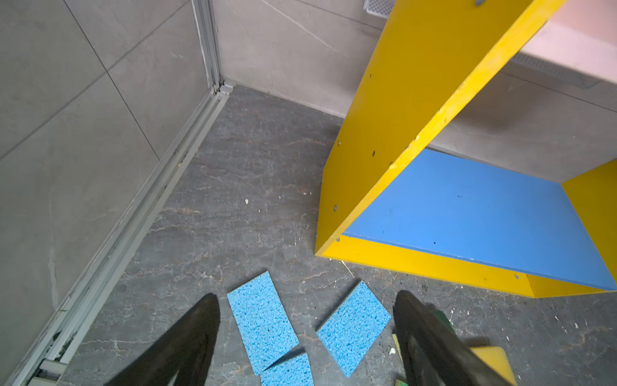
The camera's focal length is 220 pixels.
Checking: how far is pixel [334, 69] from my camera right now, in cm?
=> 56.5 centimetres
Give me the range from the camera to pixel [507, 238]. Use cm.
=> 36.7 centimetres
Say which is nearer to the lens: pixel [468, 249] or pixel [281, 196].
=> pixel [468, 249]
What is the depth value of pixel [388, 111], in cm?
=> 21.2 centimetres
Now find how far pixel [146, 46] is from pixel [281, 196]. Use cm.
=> 36.2 centimetres
